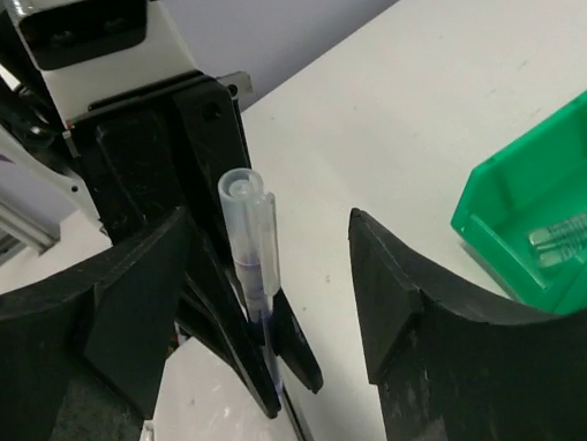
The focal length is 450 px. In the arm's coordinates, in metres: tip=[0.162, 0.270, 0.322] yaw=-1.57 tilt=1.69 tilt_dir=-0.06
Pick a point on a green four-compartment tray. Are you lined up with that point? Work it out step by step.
Green four-compartment tray: at (578, 162)
Spot straight below the gripper: below the picture
Error right in the picture ≈ 0.170 m
Error up in the picture ≈ 0.217 m
Picture right, in the arm's axes = (cos(yaw), sin(yaw)) = (cos(-1.57), sin(-1.57)) = (0.001, -1.000)
Picture up, in the arm's axes = (-sin(yaw), cos(yaw)) = (1.000, 0.001)
Move = error right × picture right + error up × picture up = 0.170 × (0.001, -1.000) + 0.217 × (1.000, 0.001) = (0.217, -0.170) m
New position = tip + move = (0.162, 0.270) + (0.217, -0.170) = (0.379, 0.100) m
Length of the move = √(0.217² + (-0.170)²) = 0.276 m
Lined up (within 0.02 m)? 0.276 ≥ 0.02, so no
